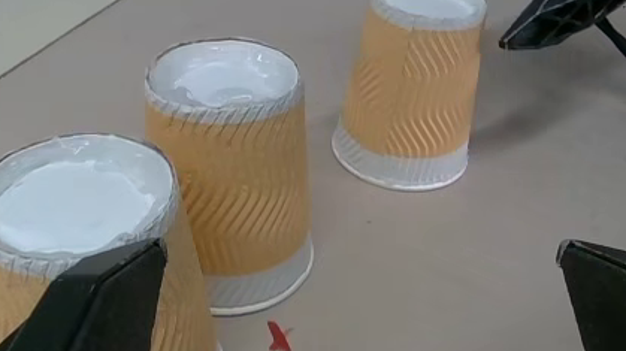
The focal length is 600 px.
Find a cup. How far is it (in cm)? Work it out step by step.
Location: (404, 130)
Opposite edges: (353, 74), (476, 91)
Apparent size = √((476 − 353)² + (91 − 74)²) = 124 px
Real size ≈ 6.1 cm
Distance = focal length × real size / apparent size = 600 × 6.1 / 124 = 29.5 cm
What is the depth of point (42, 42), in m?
0.399
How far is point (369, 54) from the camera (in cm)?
28.3
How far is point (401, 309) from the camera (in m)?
0.249
